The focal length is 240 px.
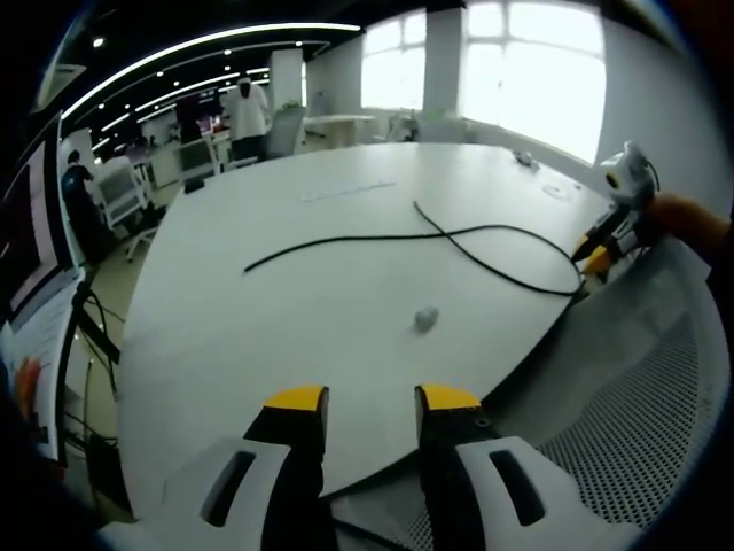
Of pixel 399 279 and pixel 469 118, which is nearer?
pixel 399 279

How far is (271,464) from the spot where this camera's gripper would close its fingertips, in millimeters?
73

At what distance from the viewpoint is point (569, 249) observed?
1.522ft

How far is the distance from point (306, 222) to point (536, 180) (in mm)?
1130

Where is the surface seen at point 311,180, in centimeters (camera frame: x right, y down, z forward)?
(-18.9, -30.8, 71.1)

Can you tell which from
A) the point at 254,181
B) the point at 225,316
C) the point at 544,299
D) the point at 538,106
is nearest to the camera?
the point at 225,316

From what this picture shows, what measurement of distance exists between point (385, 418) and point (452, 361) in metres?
0.103

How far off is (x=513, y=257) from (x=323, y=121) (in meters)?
3.217

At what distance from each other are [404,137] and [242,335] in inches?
101.42

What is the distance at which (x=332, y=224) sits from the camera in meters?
0.493

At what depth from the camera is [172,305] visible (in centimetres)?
30.6

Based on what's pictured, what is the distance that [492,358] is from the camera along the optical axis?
0.261m

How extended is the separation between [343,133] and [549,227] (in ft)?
11.151

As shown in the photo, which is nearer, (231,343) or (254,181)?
(231,343)

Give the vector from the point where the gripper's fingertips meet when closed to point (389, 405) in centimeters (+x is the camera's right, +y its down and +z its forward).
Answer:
(1.5, 7.1, 10.7)

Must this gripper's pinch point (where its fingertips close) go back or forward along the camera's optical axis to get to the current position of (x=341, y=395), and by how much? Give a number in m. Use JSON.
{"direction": "forward", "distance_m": 0.114}

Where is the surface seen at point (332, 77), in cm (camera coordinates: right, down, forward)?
(-79.8, -409.4, 365.7)

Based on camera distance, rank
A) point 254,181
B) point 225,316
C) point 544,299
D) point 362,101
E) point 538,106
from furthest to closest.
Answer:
point 362,101, point 538,106, point 254,181, point 544,299, point 225,316

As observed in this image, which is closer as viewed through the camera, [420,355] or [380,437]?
[380,437]

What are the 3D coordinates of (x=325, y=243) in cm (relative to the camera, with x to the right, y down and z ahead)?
(-8.4, -6.3, 43.7)

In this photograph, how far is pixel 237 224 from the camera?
0.504 m

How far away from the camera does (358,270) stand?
382mm

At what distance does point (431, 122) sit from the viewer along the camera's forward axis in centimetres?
137.4

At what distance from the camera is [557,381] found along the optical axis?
21.3 centimetres

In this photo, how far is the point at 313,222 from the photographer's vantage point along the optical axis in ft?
1.645

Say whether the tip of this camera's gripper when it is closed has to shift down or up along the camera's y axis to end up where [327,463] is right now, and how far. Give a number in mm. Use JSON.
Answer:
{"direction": "down", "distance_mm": 112}
